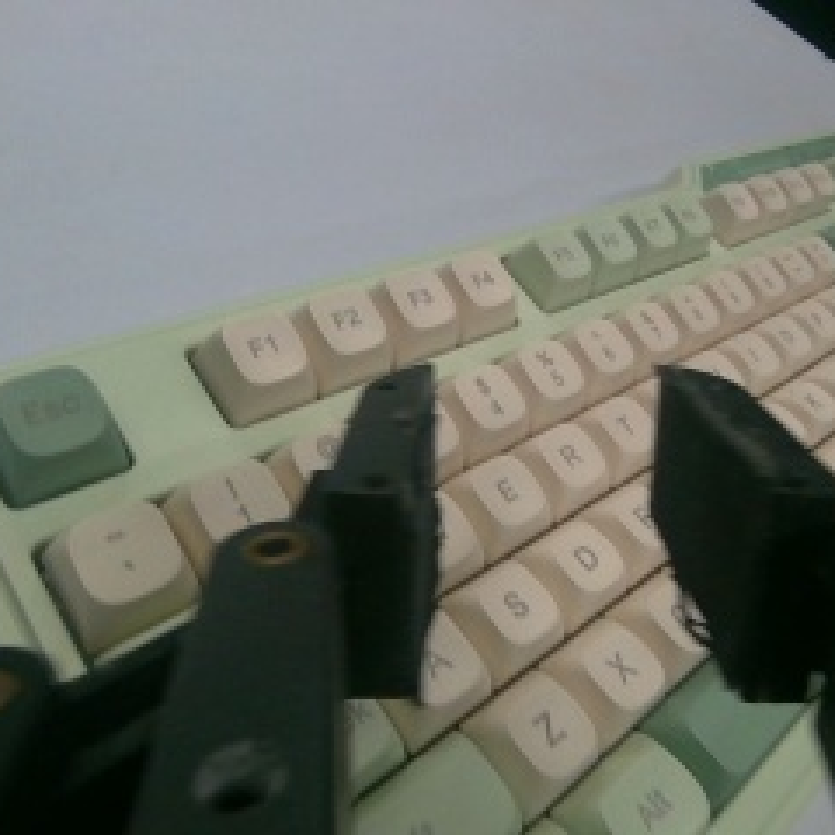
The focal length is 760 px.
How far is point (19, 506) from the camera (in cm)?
11.7
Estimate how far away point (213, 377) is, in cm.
14.0
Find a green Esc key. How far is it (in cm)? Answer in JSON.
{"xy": [50, 426], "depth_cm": 11.7}
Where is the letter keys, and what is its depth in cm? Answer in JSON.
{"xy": [551, 506], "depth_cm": 15.1}
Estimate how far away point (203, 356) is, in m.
0.141
